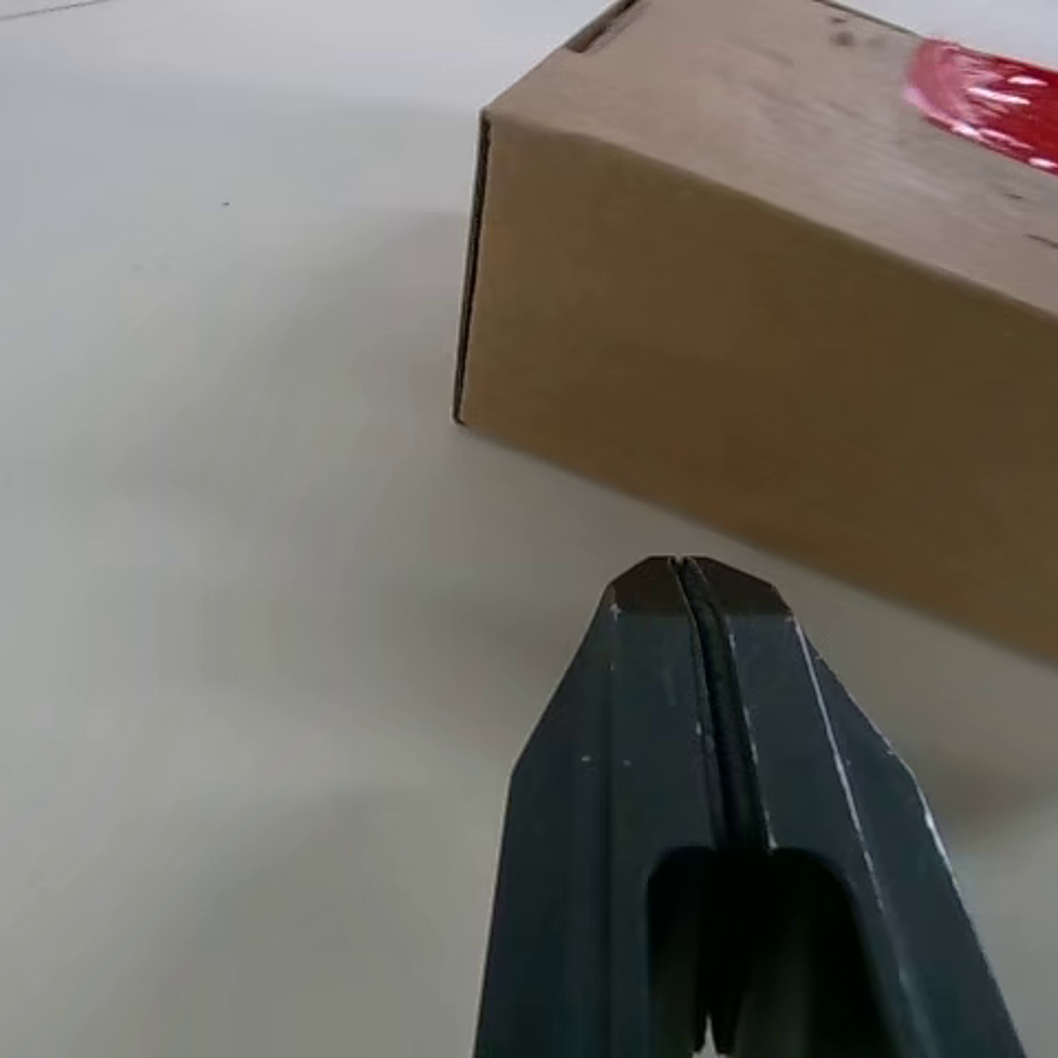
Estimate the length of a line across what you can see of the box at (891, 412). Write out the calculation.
Actual size ≈ 6.8 cm
Edge pixels: (835, 571), (986, 150)
Size in pixels = √((986 - 835)² + (571 - 150)²) = 447 px
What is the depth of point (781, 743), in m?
0.062
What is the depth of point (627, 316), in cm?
12.1
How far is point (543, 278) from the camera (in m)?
0.122
